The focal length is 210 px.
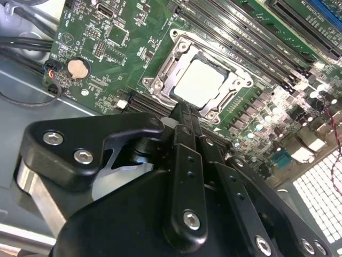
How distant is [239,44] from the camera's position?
20.2 cm

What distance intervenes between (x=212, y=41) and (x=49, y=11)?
0.159 meters

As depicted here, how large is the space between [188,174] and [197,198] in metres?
0.013

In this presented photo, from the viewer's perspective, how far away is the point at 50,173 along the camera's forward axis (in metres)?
0.066

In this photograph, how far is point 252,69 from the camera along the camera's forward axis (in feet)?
0.713

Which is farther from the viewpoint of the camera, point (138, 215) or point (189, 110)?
point (189, 110)

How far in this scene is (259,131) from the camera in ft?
0.857

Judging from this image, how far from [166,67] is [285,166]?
0.201 meters

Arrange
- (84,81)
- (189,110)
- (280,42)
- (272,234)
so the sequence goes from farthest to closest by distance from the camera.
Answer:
(84,81) → (280,42) → (189,110) → (272,234)

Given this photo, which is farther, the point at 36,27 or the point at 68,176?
the point at 36,27

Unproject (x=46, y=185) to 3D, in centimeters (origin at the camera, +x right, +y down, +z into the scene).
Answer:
(-3.9, 1.8, 6.6)

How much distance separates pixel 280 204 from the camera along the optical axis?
0.315 feet

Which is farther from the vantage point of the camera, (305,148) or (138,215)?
(305,148)

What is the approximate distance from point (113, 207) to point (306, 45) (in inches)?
7.69

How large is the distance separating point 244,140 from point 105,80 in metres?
0.180

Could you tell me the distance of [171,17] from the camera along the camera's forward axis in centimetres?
19.1

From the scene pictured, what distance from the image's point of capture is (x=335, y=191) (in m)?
0.213

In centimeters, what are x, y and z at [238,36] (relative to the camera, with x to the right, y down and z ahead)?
(6.4, -8.6, 19.8)

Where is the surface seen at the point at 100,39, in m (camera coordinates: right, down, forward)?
(-0.067, -0.084, 0.202)

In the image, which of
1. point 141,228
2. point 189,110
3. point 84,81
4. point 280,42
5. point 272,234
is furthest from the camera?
point 84,81

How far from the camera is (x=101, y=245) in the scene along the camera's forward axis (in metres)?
0.052

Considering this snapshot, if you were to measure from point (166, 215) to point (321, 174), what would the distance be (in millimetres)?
240

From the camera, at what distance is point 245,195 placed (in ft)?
0.278
